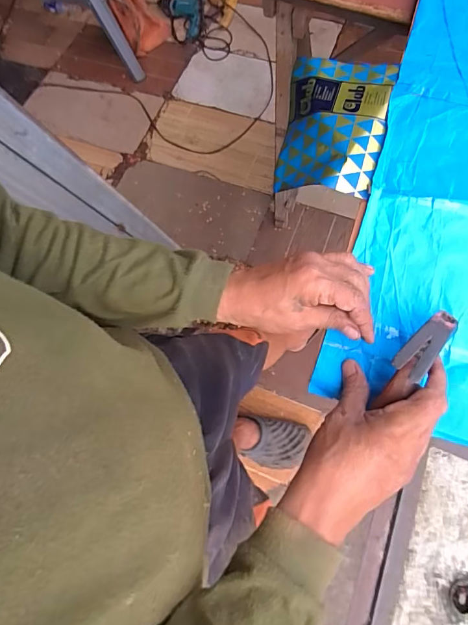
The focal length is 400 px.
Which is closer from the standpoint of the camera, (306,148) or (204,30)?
(306,148)

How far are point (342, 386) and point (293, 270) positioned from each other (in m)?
0.127

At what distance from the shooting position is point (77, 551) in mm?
270

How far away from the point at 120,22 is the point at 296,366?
1.442 metres

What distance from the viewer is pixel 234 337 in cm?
80.7

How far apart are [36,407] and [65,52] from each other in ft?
6.451

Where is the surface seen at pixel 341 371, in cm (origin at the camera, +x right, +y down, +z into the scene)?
(11.2, 5.2, 41.8)

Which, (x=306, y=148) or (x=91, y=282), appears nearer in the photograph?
(x=91, y=282)

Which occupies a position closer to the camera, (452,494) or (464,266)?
(464,266)

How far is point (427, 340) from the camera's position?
0.332 m

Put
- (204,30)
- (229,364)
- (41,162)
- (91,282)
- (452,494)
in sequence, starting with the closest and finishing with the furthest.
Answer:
(91,282)
(41,162)
(229,364)
(452,494)
(204,30)

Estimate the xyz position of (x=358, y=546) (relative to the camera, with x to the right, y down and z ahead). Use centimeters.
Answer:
(35.2, 58.6, 122.1)

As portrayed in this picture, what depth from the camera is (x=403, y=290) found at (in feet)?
1.364

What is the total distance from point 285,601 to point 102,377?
0.636ft

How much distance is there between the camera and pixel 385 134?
0.429m

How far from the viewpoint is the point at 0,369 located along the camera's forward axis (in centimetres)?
26.6

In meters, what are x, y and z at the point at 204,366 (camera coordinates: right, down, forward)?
(-0.035, 0.063, 0.640)

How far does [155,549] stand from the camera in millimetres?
323

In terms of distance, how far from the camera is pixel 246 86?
4.921 ft

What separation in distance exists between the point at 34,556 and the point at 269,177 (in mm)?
1355

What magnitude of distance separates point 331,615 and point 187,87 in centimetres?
178.6

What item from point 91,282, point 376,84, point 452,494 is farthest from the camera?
point 452,494

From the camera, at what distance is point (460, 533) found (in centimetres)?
117.4
